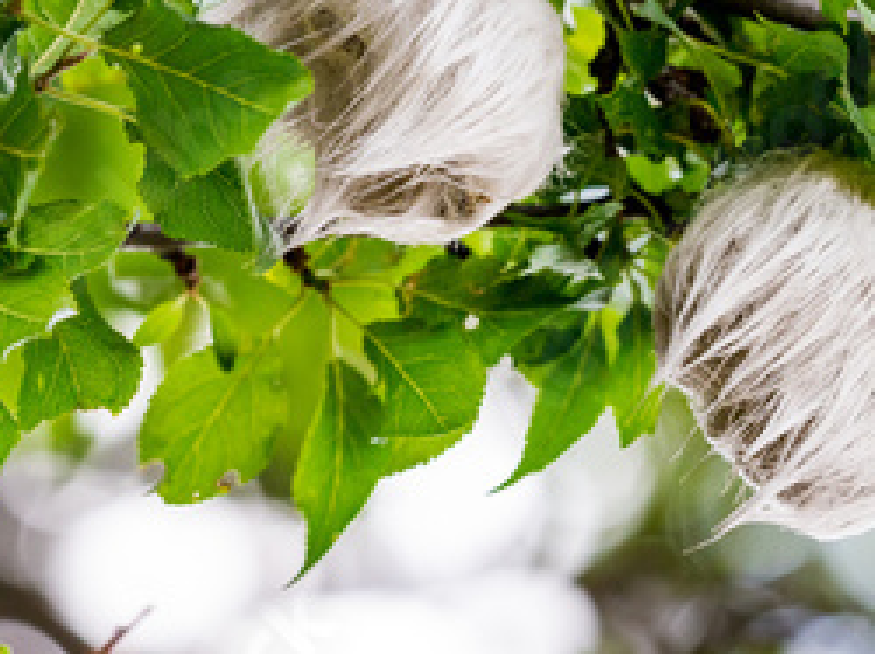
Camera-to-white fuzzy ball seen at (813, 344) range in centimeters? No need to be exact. Its depth is about 45 cm.
